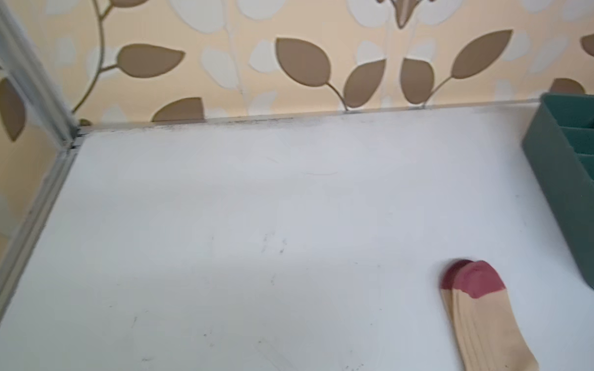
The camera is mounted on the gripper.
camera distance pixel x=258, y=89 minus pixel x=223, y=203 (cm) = 13.1
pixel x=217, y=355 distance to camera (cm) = 34.8
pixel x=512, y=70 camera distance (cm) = 63.0
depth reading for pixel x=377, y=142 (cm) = 56.8
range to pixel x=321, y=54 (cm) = 58.0
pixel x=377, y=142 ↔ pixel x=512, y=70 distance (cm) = 32.4
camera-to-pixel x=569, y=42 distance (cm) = 59.9
